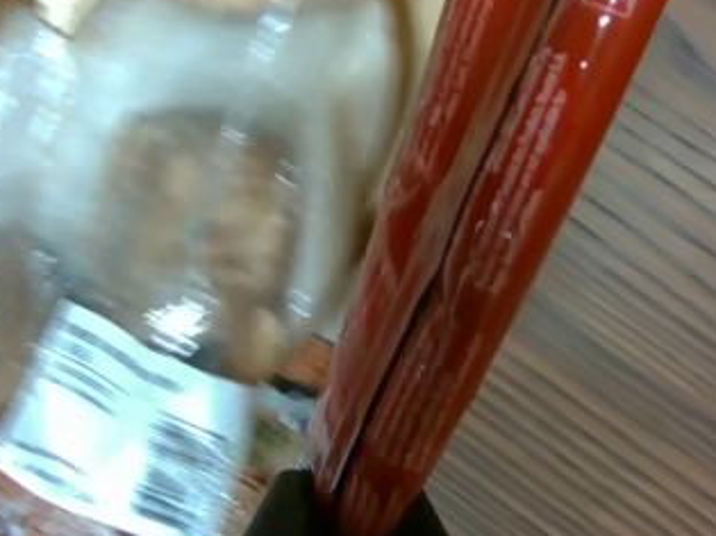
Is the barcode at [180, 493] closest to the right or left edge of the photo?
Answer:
Left.
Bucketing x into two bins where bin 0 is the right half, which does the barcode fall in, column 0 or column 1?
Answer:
Column 1.
